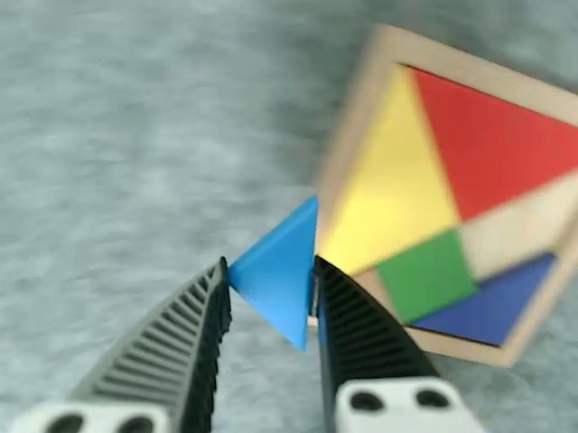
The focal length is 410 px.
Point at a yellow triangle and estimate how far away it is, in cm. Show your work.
Pixel: (396, 203)
Opposite edges: (355, 162), (453, 200)
Span in the image = √((453 - 355)² + (200 - 162)²) = 105 px
True span ≈ 4.1 cm
Distance = focal length · true span / span in the image = 410 · 4.1 / 105 = 16.0 cm
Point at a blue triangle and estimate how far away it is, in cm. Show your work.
Pixel: (272, 275)
Opposite edges: (229, 267), (311, 273)
Span in the image = √((311 - 229)² + (273 - 267)²) = 82 px
True span ≈ 2.4 cm
Distance = focal length · true span / span in the image = 410 · 2.4 / 82 = 12.0 cm
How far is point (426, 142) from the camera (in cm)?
15.0
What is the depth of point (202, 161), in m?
0.16
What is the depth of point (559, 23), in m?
0.14
